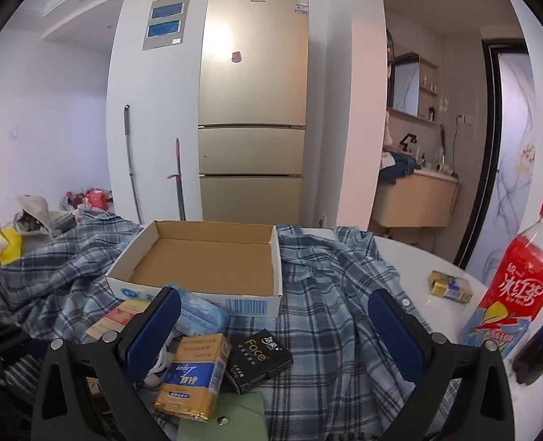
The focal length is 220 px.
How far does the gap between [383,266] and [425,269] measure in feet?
0.459

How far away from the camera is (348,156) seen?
3.790 ft

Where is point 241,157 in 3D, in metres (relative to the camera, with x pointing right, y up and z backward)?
(-0.145, 0.306, -1.041)

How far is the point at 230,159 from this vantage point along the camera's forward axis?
40.94 inches

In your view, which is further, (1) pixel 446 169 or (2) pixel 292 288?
(1) pixel 446 169

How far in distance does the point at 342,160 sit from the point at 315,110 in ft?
1.728

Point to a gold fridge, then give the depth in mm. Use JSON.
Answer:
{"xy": [251, 102], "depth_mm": 940}

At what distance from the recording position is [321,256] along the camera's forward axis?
36.3cm

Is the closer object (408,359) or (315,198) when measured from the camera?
(408,359)

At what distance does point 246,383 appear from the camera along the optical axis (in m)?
0.157

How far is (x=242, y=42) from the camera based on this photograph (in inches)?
31.73

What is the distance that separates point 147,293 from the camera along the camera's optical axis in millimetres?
240

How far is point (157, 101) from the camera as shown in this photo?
1295 millimetres

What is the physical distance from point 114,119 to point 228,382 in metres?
1.887

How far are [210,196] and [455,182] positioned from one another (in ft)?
5.610

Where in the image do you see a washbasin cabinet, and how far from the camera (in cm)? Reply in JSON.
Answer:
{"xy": [414, 203], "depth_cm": 129.1}

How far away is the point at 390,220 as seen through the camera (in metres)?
1.339

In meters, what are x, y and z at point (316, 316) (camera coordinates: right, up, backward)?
(0.057, -0.121, -0.260)

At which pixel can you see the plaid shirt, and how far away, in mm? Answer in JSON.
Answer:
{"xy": [331, 309], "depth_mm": 273}

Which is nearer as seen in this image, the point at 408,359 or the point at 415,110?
the point at 408,359
